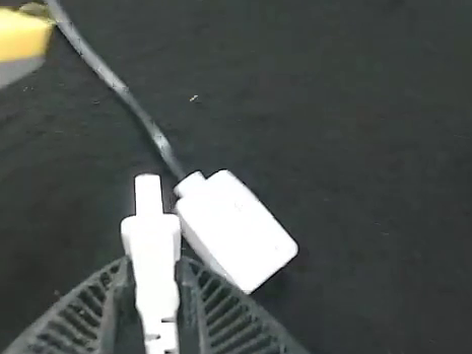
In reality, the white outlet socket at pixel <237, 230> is 3.4 cm wide.
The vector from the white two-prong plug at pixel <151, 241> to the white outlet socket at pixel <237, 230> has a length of 7.3 cm.
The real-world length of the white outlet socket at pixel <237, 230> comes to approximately 5.6 cm.
